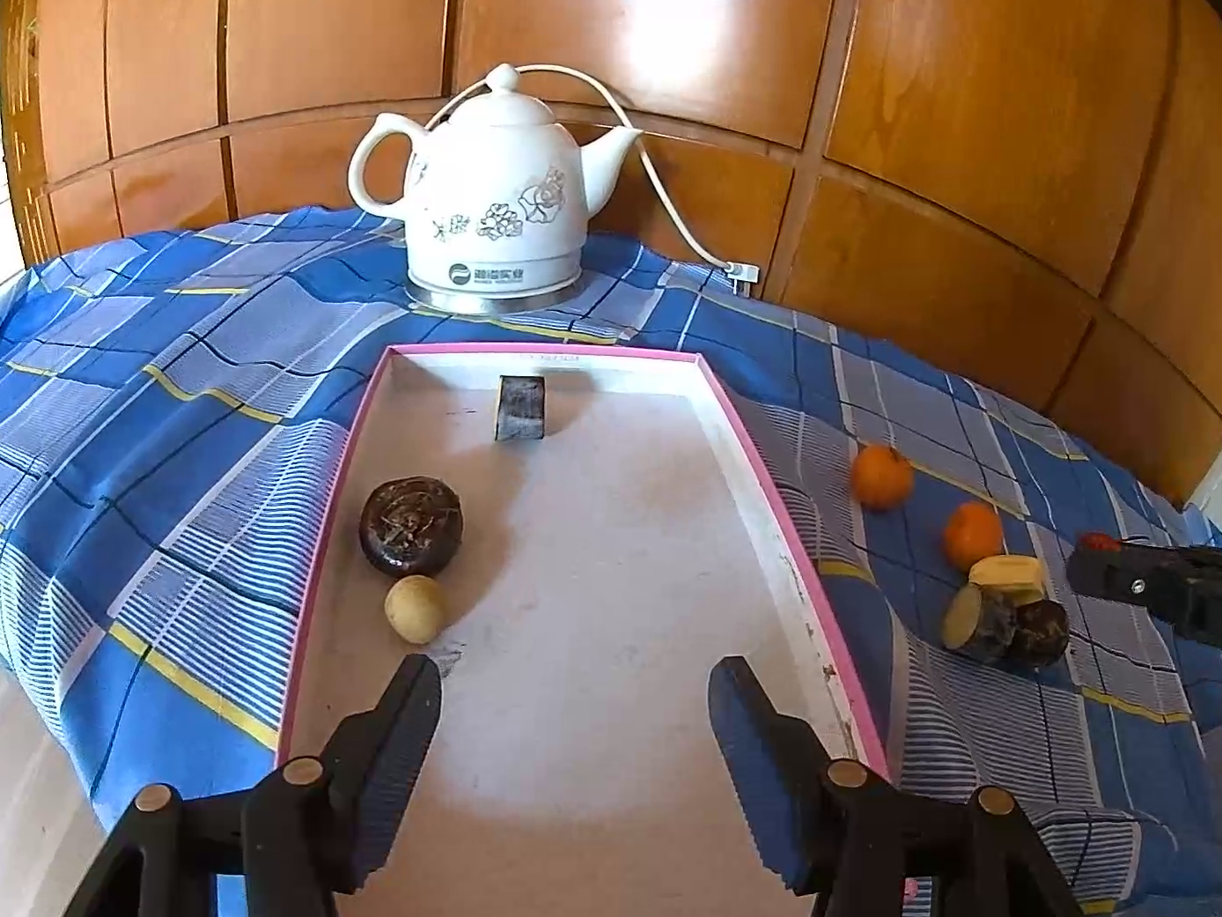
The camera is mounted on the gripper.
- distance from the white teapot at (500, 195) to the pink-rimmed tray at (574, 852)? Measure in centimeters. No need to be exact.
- ~39 cm
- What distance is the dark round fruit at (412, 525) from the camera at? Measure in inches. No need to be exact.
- ~8 in
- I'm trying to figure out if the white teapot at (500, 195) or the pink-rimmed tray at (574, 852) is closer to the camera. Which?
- The pink-rimmed tray
